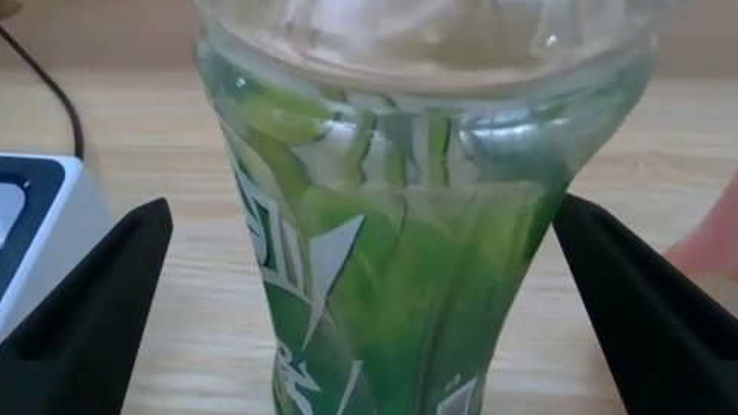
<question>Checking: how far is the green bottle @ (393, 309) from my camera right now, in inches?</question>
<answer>3.6in</answer>
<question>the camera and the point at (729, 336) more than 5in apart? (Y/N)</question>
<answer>N</answer>
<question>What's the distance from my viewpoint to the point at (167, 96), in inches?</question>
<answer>14.1in</answer>
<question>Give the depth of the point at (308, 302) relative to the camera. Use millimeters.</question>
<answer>95mm</answer>
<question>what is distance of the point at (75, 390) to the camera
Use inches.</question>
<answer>2.9in</answer>
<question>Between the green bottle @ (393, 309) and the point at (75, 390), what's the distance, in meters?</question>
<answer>0.055m</answer>
